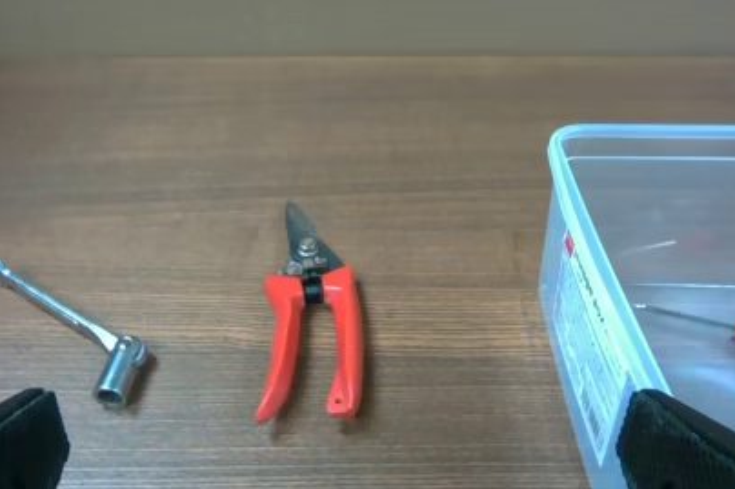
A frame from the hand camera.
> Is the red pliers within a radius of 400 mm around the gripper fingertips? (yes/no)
Yes
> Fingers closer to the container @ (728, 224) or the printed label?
The printed label
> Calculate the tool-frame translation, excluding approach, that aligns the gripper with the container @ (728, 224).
201 mm right; 71 mm down
